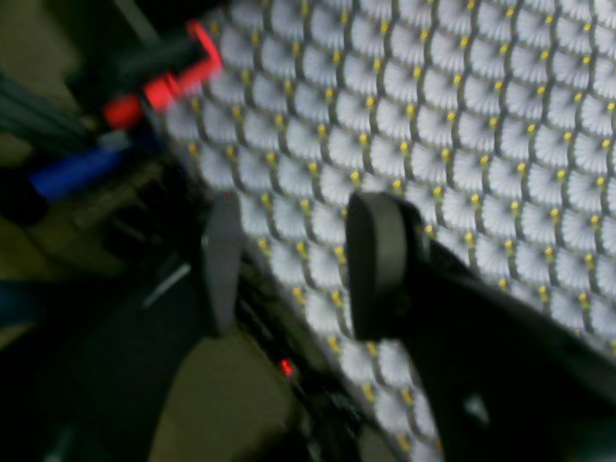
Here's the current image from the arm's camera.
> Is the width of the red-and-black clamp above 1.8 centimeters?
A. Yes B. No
A
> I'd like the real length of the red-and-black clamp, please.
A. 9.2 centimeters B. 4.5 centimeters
A
